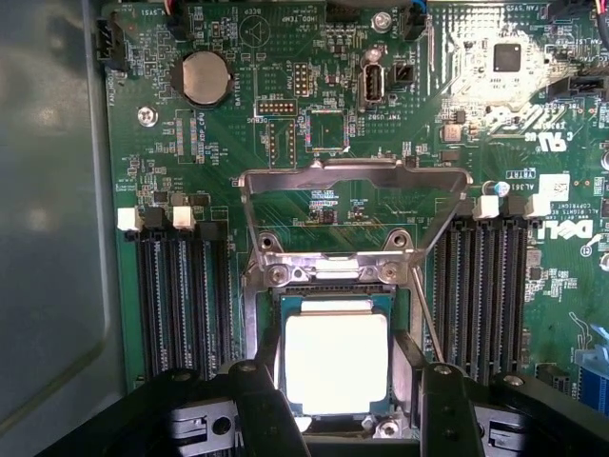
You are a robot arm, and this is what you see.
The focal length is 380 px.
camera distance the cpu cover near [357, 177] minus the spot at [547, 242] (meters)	-0.065
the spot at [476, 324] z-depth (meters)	0.159
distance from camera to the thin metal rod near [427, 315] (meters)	0.145
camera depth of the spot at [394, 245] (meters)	0.157
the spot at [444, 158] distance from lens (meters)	0.153
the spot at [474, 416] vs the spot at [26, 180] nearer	spot at [474, 416]
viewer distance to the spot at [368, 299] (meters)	0.153
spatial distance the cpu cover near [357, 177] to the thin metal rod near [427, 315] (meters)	0.076
